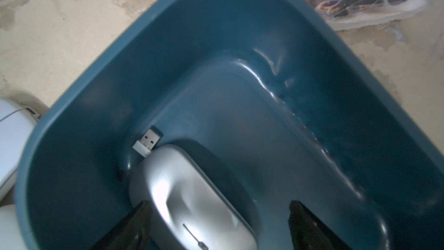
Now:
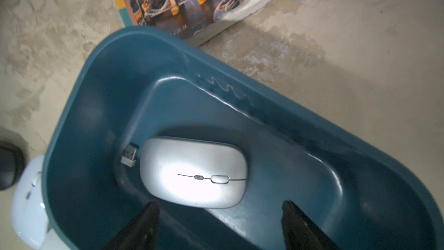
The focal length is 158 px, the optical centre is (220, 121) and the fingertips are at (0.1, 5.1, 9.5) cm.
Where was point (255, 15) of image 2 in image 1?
[346, 34]
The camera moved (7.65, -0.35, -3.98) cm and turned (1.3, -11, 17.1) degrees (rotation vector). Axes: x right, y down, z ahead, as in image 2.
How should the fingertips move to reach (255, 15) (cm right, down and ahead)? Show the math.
Match in image 1: (346, 34)
Lens distortion: small
With the camera's turn undone = (346, 34) rotated by (-1.3, 11, -17.1) degrees = (363, -20)
Shift in x = 363 − 255 = 108 px
Pixels from centre = 363 − 220 = 143 px
Depth = (focal length × move right − pixels from centre × move ahead) ÷ shift = (158 × 7.65 − 143 × (-3.98)) ÷ 108 = (1208.7 − (-569.14)) ÷ 108 = 1777.84 ÷ 108 = 16.5 cm
Right of the camera ≈ 3.6 cm
Down from the camera ≈ -10.3 cm
Offset = (right, down, depth) − fingertips = (3.6, -10.3, 16.5) − (0.1, 5.1, 9.5) = (3.5, -15.4, 7.0) cm
Between the fingers? no
